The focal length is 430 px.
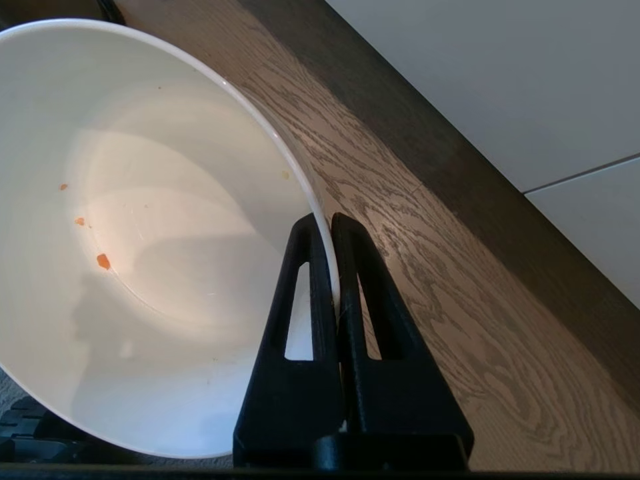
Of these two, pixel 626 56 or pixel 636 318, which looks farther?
pixel 636 318

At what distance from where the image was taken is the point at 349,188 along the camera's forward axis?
0.667 metres

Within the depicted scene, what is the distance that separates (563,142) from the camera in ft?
1.436

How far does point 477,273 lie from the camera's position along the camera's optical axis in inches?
26.40

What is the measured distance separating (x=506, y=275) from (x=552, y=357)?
0.143m

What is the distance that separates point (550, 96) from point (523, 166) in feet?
0.415

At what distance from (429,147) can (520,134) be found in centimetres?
20.9

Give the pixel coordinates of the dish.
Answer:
(85, 227)

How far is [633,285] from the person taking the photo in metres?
0.534

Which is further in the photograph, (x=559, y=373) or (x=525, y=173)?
(x=559, y=373)

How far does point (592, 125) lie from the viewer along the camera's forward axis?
39.3 cm

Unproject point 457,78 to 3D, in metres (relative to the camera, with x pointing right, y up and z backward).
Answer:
(0.152, 0.181, -0.488)

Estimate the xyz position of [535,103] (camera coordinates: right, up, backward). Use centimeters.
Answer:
(20.7, 13.2, -42.5)

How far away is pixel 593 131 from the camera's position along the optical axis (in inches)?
15.64

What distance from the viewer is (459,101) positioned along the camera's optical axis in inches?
20.46

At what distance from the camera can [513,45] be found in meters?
0.390

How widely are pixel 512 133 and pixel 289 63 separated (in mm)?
363
